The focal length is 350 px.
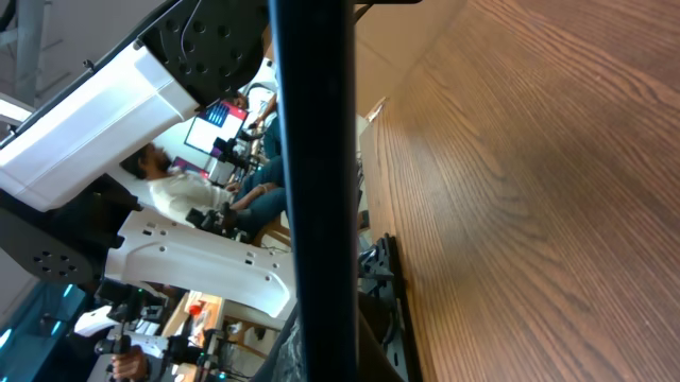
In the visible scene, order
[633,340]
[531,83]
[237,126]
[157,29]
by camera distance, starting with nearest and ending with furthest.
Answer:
[157,29], [633,340], [531,83], [237,126]

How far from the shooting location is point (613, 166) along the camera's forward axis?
1.047 feet

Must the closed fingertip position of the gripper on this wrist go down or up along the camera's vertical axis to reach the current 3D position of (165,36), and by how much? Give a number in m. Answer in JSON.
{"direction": "up", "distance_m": 0.127}

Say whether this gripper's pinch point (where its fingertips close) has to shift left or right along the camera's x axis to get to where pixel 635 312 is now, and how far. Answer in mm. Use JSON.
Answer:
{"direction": "right", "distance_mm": 227}

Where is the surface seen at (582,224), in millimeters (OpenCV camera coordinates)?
(230, 33, 320)

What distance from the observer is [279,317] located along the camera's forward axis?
394mm

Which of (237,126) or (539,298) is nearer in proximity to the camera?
(539,298)

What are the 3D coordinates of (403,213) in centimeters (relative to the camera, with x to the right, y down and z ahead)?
(11.1, 4.1, 57.7)

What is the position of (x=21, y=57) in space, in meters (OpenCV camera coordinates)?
(-2.952, -1.235, 3.204)

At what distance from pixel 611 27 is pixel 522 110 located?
0.404 ft

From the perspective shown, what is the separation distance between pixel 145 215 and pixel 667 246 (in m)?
0.457

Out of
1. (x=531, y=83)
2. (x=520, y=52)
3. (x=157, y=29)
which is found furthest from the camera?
(x=520, y=52)

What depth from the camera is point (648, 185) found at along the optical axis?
288 millimetres

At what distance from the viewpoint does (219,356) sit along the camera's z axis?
1.410 metres

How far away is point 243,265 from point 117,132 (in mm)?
186

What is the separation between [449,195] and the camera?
49.7cm

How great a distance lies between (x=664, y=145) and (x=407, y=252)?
0.317 m

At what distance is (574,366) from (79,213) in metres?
0.449

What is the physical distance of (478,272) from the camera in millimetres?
396

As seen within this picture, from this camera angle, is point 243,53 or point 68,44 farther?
point 68,44

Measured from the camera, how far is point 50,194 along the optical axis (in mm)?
278

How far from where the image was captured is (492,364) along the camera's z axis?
33.4 centimetres

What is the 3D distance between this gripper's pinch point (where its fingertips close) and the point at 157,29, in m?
0.205

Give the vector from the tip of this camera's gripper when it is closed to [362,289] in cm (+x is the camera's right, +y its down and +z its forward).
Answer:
(4.0, 11.7, 42.9)

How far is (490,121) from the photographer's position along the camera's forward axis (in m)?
0.491

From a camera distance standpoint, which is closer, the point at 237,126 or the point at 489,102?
the point at 489,102

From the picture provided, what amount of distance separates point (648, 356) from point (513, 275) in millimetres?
123
